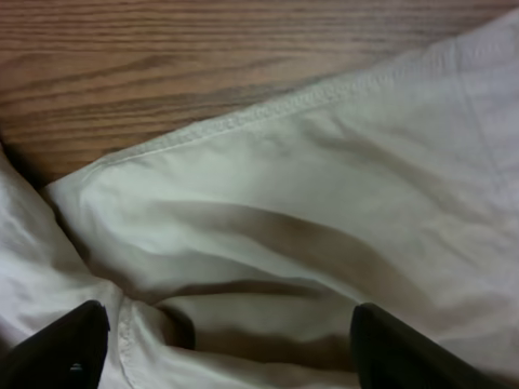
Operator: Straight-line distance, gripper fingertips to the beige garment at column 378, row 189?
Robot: Approximately 14.0 centimeters.
